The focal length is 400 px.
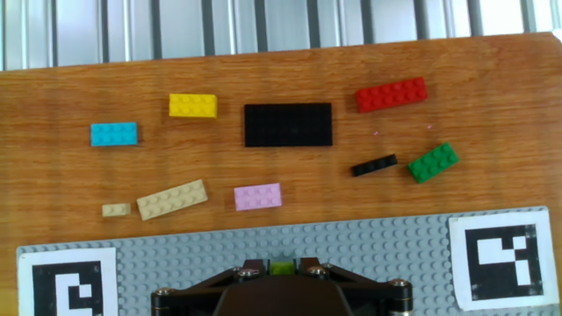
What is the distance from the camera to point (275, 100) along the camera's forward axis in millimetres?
296

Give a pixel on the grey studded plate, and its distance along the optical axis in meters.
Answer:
(352, 250), 0.284 meters

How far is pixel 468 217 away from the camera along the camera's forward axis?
28.5 centimetres

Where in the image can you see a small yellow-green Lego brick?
(283,267)

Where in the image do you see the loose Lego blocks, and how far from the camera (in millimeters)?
(257,197), 282 millimeters

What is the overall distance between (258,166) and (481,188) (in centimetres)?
16.3

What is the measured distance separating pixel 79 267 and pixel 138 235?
0.154 feet

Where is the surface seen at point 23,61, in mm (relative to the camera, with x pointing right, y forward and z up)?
(-200, 303, 78)

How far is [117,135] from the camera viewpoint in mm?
291

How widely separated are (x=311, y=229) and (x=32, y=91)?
23.3 centimetres

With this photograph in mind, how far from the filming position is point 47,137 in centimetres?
29.7

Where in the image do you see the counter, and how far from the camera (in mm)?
[492, 104], 293 mm

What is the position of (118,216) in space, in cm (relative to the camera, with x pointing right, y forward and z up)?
(-12.1, 29.2, -3.9)

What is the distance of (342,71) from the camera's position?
0.974 feet

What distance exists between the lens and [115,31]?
0.304m

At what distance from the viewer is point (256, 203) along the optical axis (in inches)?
11.08

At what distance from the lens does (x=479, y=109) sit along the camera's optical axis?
293 mm

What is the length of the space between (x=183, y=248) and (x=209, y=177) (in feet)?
0.178
